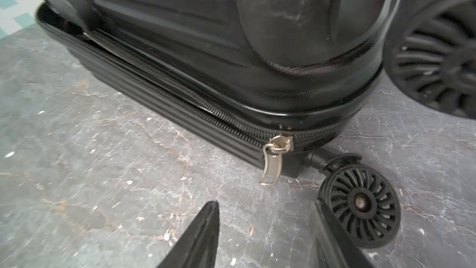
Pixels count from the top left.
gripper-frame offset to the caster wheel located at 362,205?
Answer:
7.5 cm right, 4.4 cm down, 4.2 cm forward
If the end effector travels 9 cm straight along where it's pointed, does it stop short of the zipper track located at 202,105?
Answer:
no
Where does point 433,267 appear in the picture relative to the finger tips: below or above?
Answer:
below
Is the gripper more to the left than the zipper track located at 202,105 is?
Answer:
no
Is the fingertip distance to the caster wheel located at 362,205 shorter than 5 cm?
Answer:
no
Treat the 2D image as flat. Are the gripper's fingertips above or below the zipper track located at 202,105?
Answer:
below
